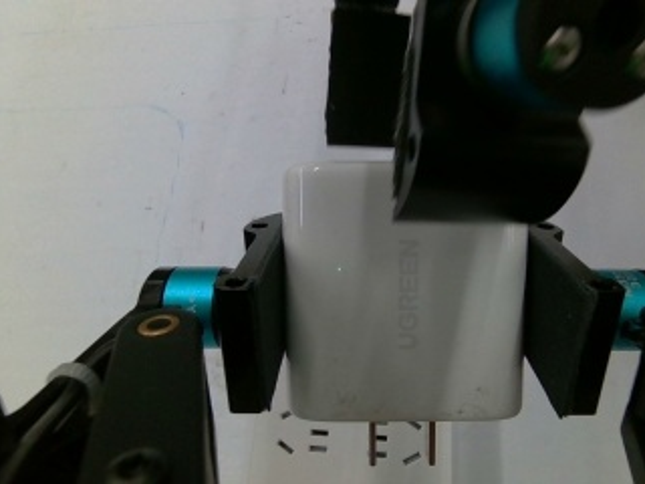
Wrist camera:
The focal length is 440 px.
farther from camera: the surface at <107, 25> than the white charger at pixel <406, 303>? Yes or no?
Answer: yes
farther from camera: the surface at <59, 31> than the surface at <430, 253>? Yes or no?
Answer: yes
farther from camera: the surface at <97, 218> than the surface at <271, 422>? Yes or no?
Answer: yes
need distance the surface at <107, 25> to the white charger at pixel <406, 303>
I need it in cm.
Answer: 35.9 cm
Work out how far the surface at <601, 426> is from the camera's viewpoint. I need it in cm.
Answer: 19.0 cm
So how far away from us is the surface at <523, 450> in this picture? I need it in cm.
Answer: 19.3 cm
